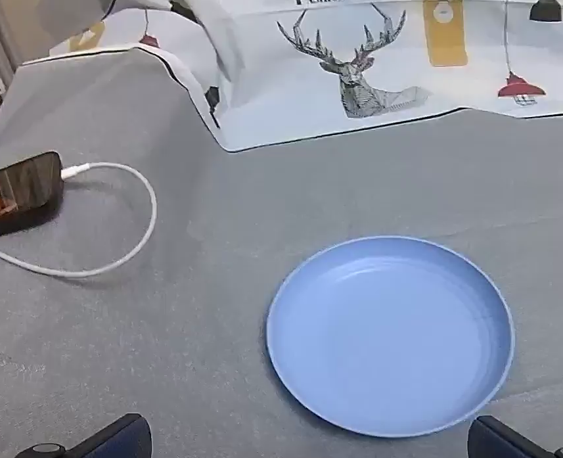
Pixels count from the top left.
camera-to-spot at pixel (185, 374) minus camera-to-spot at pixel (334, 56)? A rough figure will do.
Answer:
Estimated -356mm.
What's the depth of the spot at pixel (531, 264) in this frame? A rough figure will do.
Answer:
About 420mm from the camera.
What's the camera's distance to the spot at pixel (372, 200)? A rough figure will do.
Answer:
Depth: 515mm.
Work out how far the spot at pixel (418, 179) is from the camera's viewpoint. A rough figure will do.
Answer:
Somewhere near 531mm.
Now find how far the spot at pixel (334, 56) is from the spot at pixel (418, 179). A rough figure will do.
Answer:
My estimate is 256mm.
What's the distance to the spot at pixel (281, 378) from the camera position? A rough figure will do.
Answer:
Maybe 338mm.
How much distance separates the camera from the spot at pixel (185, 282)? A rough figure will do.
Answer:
I'd estimate 396mm.
